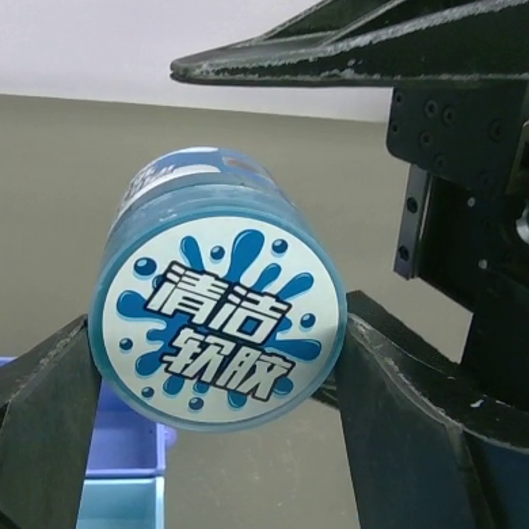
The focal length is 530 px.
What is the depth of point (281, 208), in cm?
13.0
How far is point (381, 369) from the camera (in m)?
0.10
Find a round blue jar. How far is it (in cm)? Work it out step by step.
Position in the image: (220, 309)
Edge pixels: (102, 263), (344, 324)
Span in pixels = sqrt((344 - 102)^2 + (324 - 263)^2) = 250 px
Physical span ≈ 6.1 cm
Distance = focal length * physical span / span in pixels = 530 * 6.1 / 250 = 12.9 cm
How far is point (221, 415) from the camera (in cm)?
14.2
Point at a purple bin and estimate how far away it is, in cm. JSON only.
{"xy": [129, 445], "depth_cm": 37.5}
